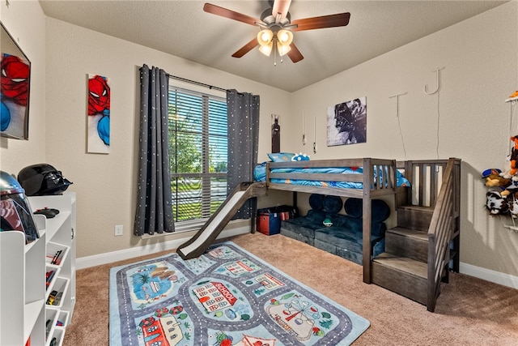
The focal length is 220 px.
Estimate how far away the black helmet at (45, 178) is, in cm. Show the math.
Edges: (19, 184), (71, 181)
Physical size ≈ 33.3 cm
Size in pixels = √((71 − 19)² + (184 − 181)²) = 52 px
Distance from the camera = focal length × physical size ÷ size in pixels = 220 × 33.3 ÷ 52 = 140.9 cm
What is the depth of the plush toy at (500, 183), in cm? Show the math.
Edges: (482, 172), (513, 190)
Physical size ≈ 31.7 cm
Size in pixels = √((513 − 482)² + (190 − 172)²) = 36 px
Distance from the camera = focal length × physical size ÷ size in pixels = 220 × 31.7 ÷ 36 = 193.7 cm
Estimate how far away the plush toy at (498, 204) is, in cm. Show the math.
Edges: (496, 190), (496, 215)
Physical size ≈ 22.3 cm
Size in pixels = 215 − 190 = 25 px
Distance from the camera = focal length × physical size ÷ size in pixels = 220 × 22.3 ÷ 25 = 196.2 cm
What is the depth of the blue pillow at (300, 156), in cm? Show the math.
Edges: (291, 158), (309, 157)
Physical size ≈ 27.0 cm
Size in pixels = √((309 − 291)² + (158 − 157)²) = 18 px
Distance from the camera = focal length × physical size ÷ size in pixels = 220 × 27.0 ÷ 18 = 330.0 cm
